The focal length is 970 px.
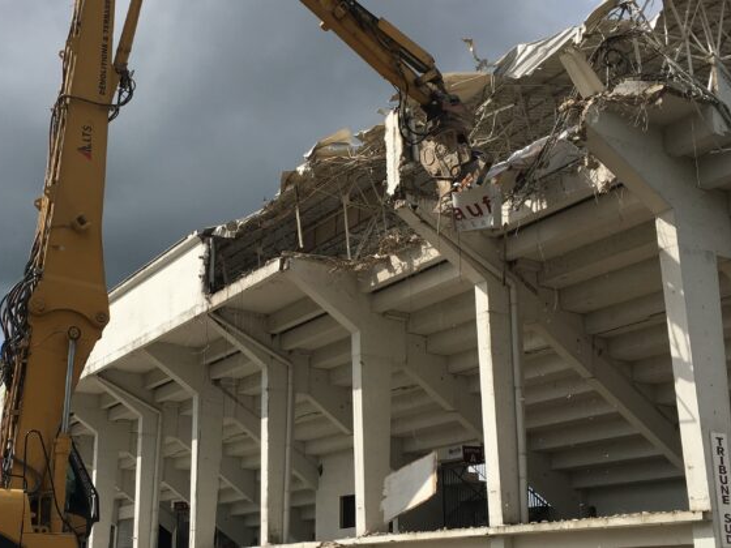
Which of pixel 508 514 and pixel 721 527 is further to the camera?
pixel 508 514

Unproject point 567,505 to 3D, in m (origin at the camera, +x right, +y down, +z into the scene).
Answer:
(5.15, 5.94, 25.43)

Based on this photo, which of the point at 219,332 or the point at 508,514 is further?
the point at 219,332

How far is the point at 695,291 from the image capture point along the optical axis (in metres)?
14.8

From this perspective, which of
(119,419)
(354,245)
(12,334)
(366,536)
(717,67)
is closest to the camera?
(12,334)

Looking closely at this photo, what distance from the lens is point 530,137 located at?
66.4 ft

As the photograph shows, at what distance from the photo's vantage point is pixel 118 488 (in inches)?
1610

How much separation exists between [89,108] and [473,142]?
7.98m

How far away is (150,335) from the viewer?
25970mm

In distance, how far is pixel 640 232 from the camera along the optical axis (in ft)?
56.9

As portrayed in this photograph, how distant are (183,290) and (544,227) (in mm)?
10827

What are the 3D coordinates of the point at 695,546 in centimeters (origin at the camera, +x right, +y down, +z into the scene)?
(439, 364, 1341)

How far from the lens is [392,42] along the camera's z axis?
17.7 metres

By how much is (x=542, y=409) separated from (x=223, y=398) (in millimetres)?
9043

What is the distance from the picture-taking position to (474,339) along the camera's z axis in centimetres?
2235

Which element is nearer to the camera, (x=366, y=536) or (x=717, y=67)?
(x=717, y=67)

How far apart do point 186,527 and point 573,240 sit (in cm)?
2862

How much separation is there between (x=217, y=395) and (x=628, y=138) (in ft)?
52.3

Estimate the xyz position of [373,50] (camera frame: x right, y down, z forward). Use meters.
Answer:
(0.14, -4.00, 17.44)

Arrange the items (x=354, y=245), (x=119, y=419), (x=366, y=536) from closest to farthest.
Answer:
(x=366, y=536) → (x=354, y=245) → (x=119, y=419)

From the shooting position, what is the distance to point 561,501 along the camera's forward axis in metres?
25.4

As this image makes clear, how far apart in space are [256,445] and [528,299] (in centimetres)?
1673

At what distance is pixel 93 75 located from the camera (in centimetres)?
1375
